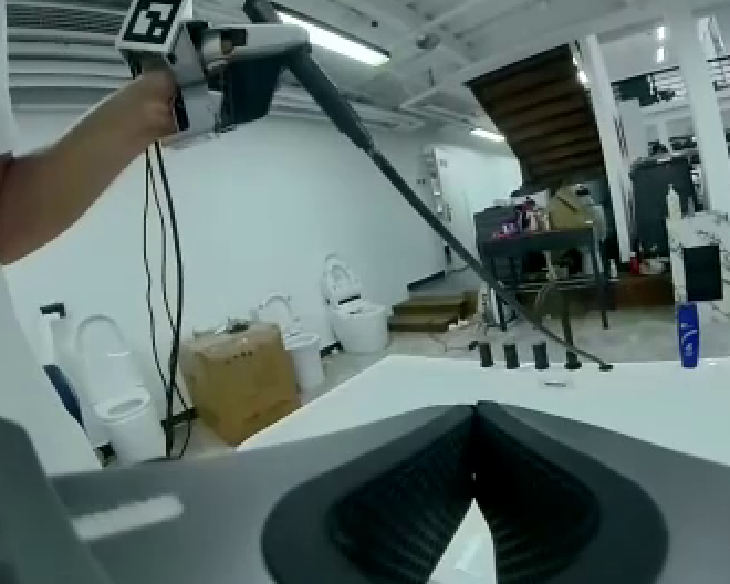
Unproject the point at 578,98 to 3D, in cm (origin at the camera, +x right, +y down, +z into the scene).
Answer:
(243.1, -233.9, 301.9)

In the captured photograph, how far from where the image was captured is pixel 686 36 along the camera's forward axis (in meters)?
1.388

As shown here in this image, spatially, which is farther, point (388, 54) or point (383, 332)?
point (383, 332)

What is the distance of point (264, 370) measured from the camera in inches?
94.77

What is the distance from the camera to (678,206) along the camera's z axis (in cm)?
180.6

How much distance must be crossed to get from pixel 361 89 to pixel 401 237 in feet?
6.580

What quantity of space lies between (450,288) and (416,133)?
2.498m

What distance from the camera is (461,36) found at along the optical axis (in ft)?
8.646

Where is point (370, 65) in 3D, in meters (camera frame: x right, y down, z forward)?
(-0.075, -2.351, 3.128)

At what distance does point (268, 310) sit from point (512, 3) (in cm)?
346.1

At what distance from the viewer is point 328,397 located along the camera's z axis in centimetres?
127.2

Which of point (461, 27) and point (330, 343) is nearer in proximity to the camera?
point (461, 27)

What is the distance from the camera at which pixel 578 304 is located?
2782mm

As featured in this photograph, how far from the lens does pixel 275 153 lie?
3423 millimetres

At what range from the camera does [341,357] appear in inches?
139.64

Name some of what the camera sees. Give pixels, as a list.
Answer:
- hose (434,222)

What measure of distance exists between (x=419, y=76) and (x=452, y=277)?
2963mm

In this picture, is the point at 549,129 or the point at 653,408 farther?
the point at 549,129
